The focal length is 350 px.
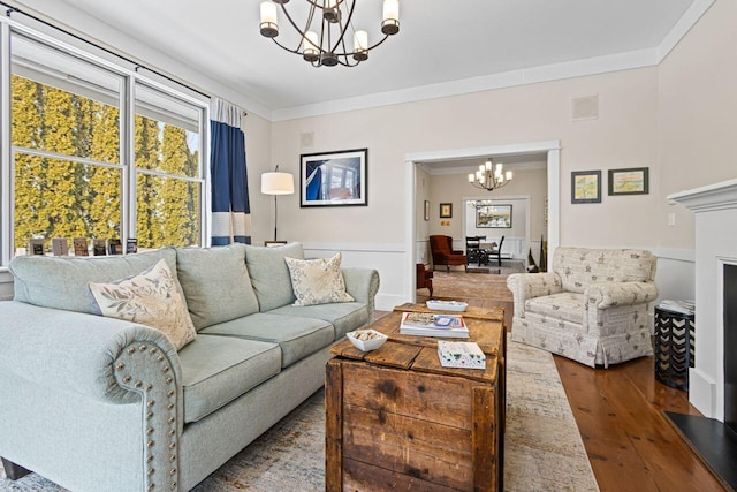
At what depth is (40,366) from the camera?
113cm

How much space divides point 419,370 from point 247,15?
10.5 ft

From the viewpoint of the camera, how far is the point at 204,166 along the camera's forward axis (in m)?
4.30

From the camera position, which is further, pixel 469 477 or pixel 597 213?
pixel 597 213

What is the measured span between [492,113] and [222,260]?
3415 millimetres

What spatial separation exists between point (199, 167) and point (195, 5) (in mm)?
1867

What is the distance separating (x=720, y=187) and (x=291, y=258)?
2.63 metres

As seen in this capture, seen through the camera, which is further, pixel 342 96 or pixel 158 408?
pixel 342 96

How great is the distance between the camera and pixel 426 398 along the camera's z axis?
118 cm

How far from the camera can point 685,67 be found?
2934mm

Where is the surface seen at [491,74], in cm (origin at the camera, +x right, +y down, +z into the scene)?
(142, -199, 406)

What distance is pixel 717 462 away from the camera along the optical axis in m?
1.53

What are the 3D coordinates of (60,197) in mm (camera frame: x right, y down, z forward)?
(-2564, -403, 2918)

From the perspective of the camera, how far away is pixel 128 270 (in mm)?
1778

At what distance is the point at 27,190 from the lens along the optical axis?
2.71 metres

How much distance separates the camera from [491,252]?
35.9 ft

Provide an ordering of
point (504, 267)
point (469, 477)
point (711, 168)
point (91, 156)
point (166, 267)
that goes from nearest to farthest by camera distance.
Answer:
point (469, 477)
point (166, 267)
point (711, 168)
point (91, 156)
point (504, 267)

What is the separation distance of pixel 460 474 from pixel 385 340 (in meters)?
0.51

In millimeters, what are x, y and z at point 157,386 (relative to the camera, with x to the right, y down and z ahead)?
(-698, 464, 1157)

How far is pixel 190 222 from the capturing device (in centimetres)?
420

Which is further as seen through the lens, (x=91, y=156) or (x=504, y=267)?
(x=504, y=267)

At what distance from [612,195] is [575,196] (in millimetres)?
331

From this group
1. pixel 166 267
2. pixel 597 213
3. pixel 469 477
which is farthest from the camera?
pixel 597 213
